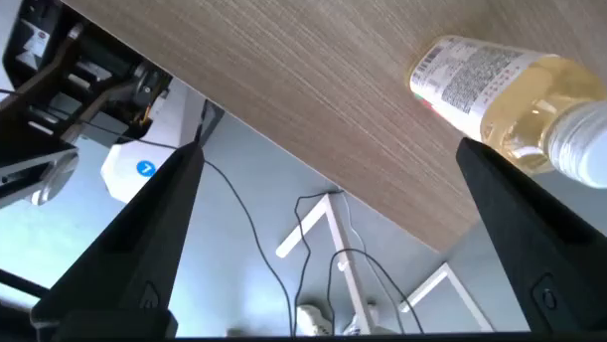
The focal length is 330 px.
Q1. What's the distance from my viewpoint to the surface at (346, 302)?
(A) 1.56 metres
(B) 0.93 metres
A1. A

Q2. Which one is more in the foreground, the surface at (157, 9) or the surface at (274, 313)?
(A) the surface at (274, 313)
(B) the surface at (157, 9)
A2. B

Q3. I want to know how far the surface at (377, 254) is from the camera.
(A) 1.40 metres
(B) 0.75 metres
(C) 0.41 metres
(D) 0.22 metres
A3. A

